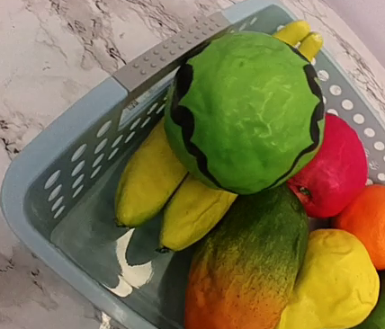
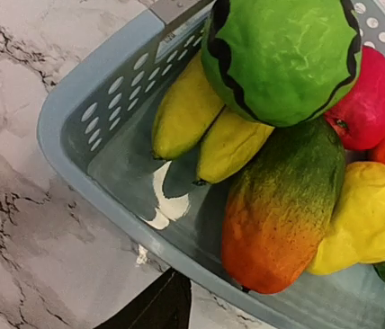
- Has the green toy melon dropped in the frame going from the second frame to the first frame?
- Yes
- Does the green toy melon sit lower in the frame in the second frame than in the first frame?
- No
